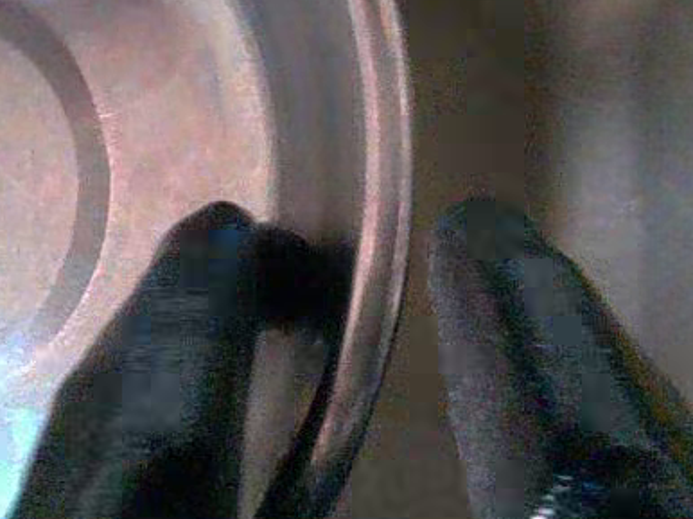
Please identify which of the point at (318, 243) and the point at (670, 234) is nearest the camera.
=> the point at (318, 243)
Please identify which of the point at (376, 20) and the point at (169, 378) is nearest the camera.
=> the point at (169, 378)
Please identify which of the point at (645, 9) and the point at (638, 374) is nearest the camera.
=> the point at (638, 374)
